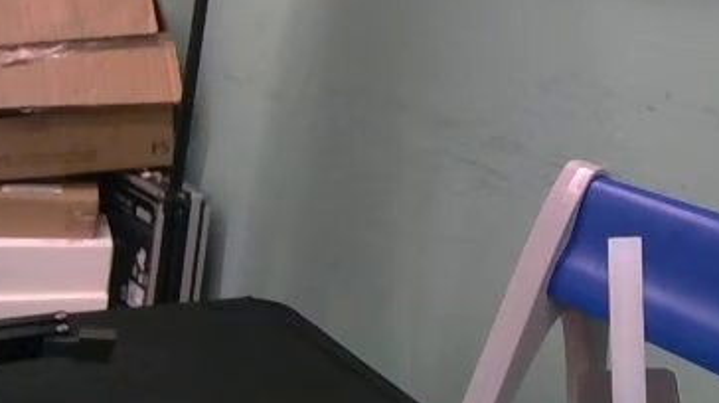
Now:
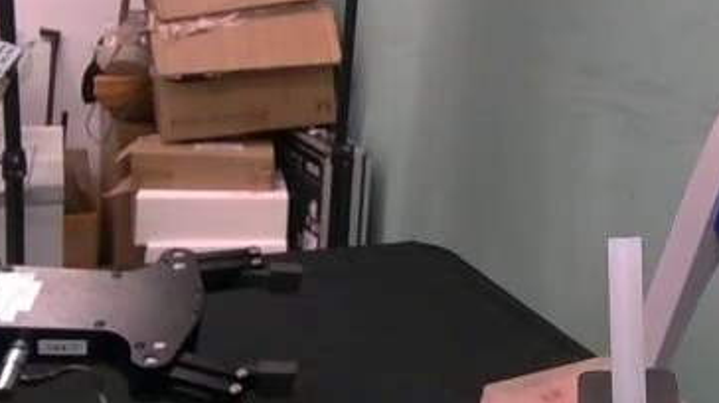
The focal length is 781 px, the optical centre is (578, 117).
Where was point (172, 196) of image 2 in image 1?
out of view
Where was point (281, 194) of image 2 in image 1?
[104, 242]
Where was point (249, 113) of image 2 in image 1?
[72, 153]
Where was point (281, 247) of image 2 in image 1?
[100, 302]
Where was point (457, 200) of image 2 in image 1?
[302, 251]
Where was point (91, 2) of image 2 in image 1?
out of view
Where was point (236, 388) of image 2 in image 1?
out of view
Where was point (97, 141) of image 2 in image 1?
out of view
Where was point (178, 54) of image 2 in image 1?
out of view
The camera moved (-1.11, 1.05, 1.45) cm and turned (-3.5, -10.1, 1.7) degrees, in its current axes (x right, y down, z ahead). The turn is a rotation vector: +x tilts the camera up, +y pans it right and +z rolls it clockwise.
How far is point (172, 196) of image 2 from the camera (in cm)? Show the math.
In image 1: out of view, so can't triangulate
Estimated depth ≈ 170.9 cm
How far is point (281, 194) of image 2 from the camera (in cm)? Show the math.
In image 1: (104, 242)
Lens distortion: small
Corrected for the turn = (104, 242) rotated by (3.5, 10.1, -1.7) degrees = (281, 196)
Parallax in y = 196 − 194 = 2 px, too small to triangulate
Estimated depth ≈ 180.3 cm
